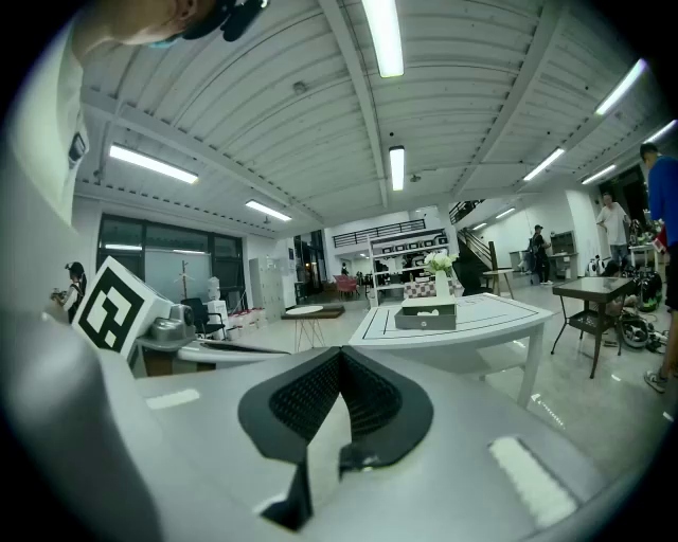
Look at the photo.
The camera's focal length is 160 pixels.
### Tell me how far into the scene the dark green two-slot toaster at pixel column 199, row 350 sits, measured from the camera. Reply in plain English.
This image doesn't seem to have a dark green two-slot toaster in it.

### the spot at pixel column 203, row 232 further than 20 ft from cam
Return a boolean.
False

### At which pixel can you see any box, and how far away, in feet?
column 427, row 317, 1.8 ft

